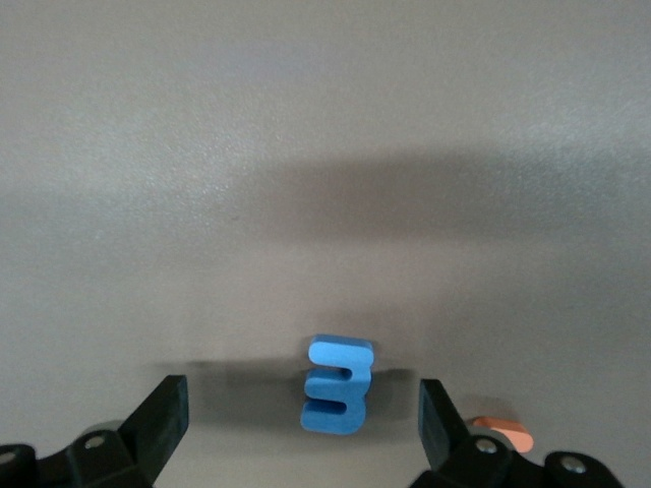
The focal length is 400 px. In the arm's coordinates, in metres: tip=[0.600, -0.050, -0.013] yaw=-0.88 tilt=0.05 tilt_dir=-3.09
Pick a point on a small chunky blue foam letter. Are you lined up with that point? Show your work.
Small chunky blue foam letter: at (336, 407)
Going straight down, the gripper lands at: (303, 397)
Offset right in the image ~ 0.013 m
Offset up in the image ~ 0.001 m
Image right, in the arm's axes = (cos(yaw), sin(yaw)) = (cos(-0.88), sin(-0.88)) = (0.637, -0.771)
Image up, in the arm's axes = (-sin(yaw), cos(yaw)) = (0.771, 0.637)
Move = offset right * image right + offset up * image up = 0.013 * (0.637, -0.771) + 0.001 * (0.771, 0.637) = (0.009, -0.009) m
Goal = tip + move = (0.600, -0.050) + (0.009, -0.009) = (0.609, -0.059) m
Length of the move = sqrt(0.009**2 + (-0.009)**2) = 0.013 m
Lined up (within 0.02 m)? 0.013 < 0.02, so yes
